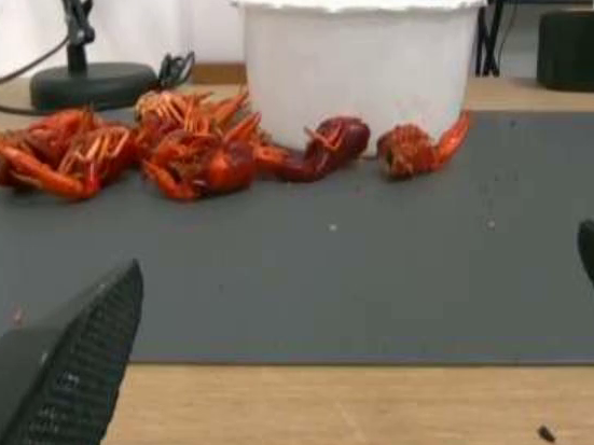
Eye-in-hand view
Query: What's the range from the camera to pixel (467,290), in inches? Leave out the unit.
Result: 9.3
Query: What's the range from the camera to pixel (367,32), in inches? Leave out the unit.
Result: 14.4
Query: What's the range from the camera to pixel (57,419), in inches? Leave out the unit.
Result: 3.3
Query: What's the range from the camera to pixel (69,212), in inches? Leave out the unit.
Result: 12.6
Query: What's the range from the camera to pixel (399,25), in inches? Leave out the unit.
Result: 14.4
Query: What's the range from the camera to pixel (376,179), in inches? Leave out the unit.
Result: 14.3
